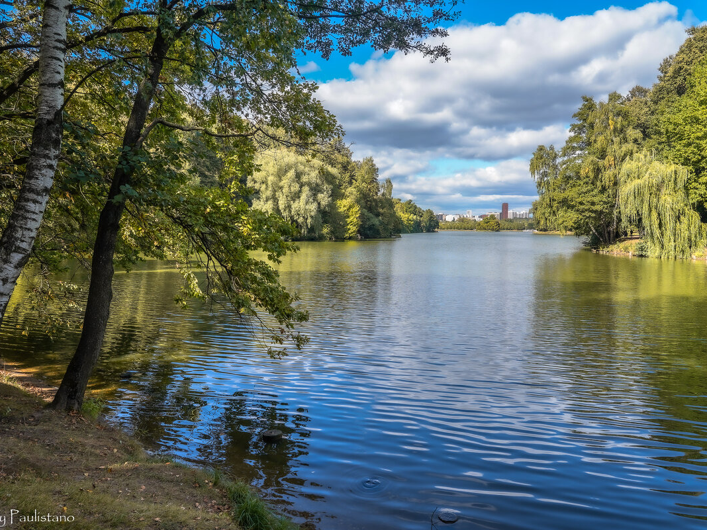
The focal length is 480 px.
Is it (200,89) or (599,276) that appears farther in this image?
(599,276)

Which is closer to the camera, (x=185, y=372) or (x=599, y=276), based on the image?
(x=185, y=372)

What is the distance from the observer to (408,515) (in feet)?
17.1

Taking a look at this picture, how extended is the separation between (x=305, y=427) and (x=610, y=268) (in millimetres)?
32668

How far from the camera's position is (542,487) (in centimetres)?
587

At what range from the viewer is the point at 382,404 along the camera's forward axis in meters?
8.68

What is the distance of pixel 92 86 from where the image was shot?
883 cm

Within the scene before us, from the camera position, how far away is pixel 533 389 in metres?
9.71

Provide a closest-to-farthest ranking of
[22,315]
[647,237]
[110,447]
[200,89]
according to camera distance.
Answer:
[110,447] < [200,89] < [22,315] < [647,237]

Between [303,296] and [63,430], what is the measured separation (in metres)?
15.6

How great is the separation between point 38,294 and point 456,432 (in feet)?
26.9

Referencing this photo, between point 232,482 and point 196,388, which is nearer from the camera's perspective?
point 232,482

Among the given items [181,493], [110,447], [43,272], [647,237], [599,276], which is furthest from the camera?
[647,237]

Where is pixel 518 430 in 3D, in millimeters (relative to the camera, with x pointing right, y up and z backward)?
(2613, -2621, -7612)

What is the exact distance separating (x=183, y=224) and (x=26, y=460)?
351 centimetres

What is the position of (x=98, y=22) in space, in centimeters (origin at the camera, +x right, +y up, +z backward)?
(-409, 389, -760)

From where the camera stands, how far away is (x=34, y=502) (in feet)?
12.2

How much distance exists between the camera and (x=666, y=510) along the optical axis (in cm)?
540

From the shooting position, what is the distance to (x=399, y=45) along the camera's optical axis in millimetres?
7680

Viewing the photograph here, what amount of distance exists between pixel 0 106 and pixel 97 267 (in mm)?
4439

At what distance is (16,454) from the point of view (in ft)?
15.4

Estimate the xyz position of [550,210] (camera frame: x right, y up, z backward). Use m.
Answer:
(23.74, 6.63, -58.07)

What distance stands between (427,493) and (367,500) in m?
0.75
